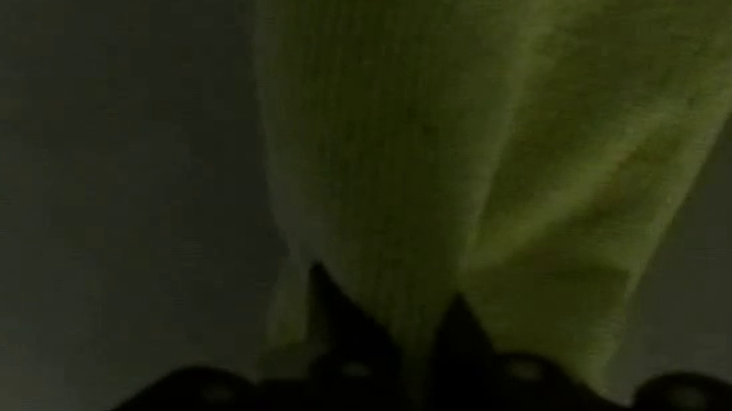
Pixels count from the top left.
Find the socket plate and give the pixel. not in view
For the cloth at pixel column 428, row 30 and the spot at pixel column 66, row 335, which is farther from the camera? the spot at pixel column 66, row 335
